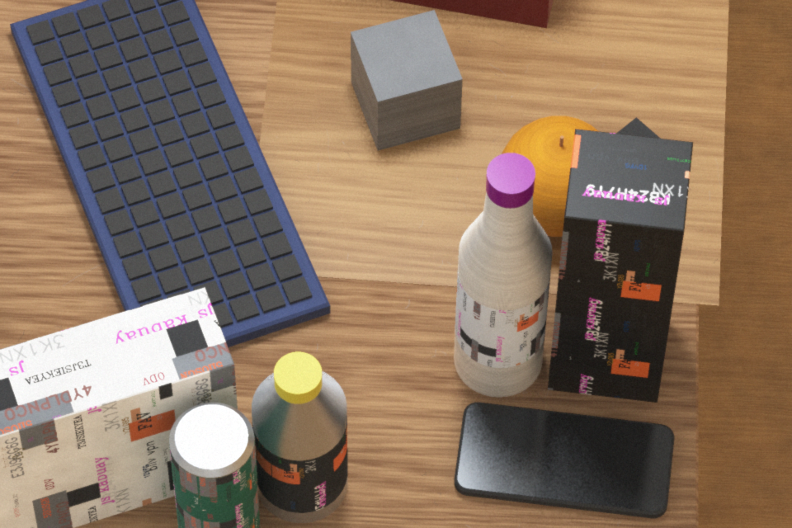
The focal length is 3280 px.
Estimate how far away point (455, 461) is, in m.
2.177
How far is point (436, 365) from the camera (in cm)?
221.5
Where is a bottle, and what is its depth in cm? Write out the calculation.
Pixel: (502, 285)
Edge pixels: (458, 271), (550, 278)
Span in the image = sqrt((550 - 458)^2 + (278 - 271)^2) = 92 px
Real span: about 5.9 cm
Depth = focal length * real span / span in the image = 3280 * 5.9 / 92 = 210.3 cm
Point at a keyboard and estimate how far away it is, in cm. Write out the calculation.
Pixel: (168, 162)
Edge pixels: (82, 204), (253, 134)
Span in the image = sqrt((253 - 82)^2 + (204 - 134)^2) = 185 px
Real span: about 13.0 cm
Depth = focal length * real span / span in the image = 3280 * 13.0 / 185 = 230.5 cm
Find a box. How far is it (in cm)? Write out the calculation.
Pixel: (619, 264)
Edge pixels: (560, 259), (677, 272)
Span in the image = sqrt((677 - 560)^2 + (272 - 259)^2) = 118 px
Real span: about 7.4 cm
Depth = focal length * real span / span in the image = 3280 * 7.4 / 118 = 205.7 cm
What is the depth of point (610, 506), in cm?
215.2
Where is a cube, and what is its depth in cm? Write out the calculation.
Pixel: (406, 80)
Edge pixels: (391, 22), (422, 138)
Span in the image = sqrt((422 - 391)^2 + (138 - 22)^2) = 120 px
Real span: about 8.5 cm
Depth = focal length * real span / span in the image = 3280 * 8.5 / 120 = 232.3 cm
